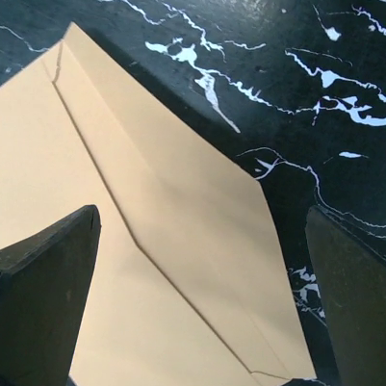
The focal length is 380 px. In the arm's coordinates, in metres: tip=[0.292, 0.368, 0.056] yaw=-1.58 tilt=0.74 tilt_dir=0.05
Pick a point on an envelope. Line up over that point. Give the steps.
Envelope: pixel (135, 220)
Spot straight below the gripper: (208, 191)
Gap right in the image ≈ -0.040 m
Gap up in the image ≈ -0.016 m
Image right, in the arm's axes = (cos(yaw), sin(yaw)) = (cos(-1.58), sin(-1.58)) = (-0.009, -1.000)
Image up, in the arm's axes = (-sin(yaw), cos(yaw)) = (1.000, -0.009)
Move = gap right * image right + gap up * image up = -0.040 * (-0.009, -1.000) + (-0.016) * (1.000, -0.009) = (-0.016, 0.040) m
New position = tip + move = (0.292, 0.368) + (-0.016, 0.040) = (0.276, 0.408) m
Distance to move = sqrt((-0.016)^2 + 0.040^2) = 0.043 m
Already lined up (within 0.02 m)? 0.043 >= 0.02, so no
